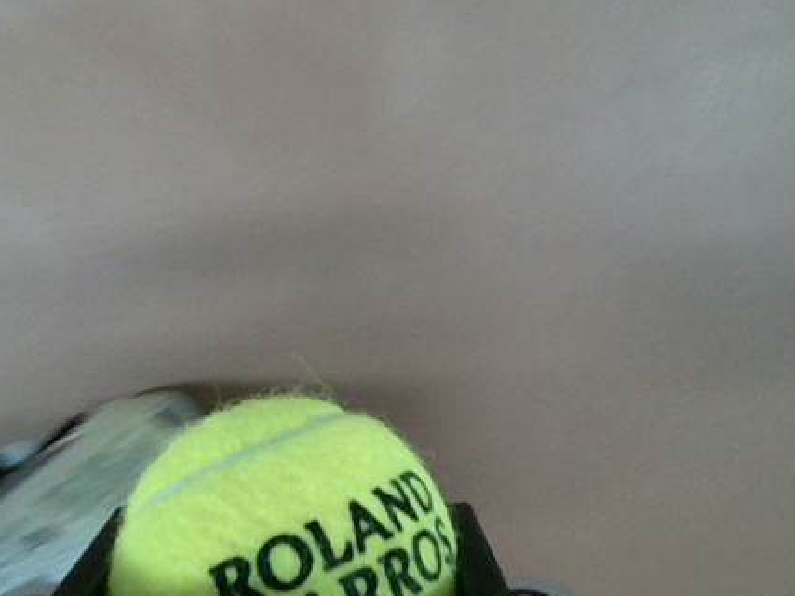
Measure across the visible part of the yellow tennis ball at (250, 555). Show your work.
Physical size ≈ 5.8 cm
Edges: (114, 555), (455, 555)
Size in pixels = 455 - 114 = 341 px
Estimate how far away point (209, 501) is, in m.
0.116
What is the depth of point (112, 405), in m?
0.379
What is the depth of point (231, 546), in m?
0.110
